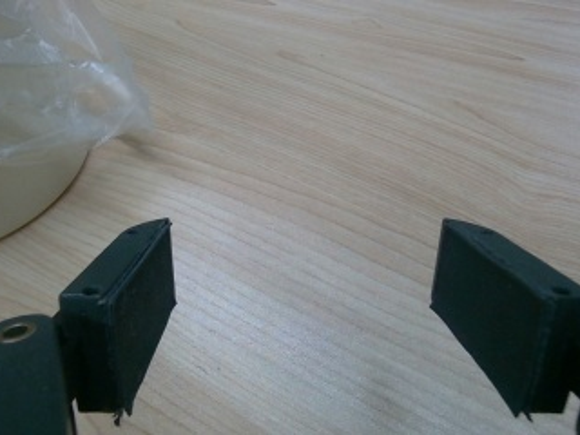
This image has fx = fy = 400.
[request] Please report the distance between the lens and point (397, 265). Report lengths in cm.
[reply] 16.9 centimeters.
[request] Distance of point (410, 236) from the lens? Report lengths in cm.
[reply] 17.7 centimeters.
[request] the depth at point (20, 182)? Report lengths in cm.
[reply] 17.1 centimeters.
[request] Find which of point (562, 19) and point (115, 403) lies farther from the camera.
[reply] Point (562, 19).
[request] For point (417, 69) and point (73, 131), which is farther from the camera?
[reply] Point (417, 69).
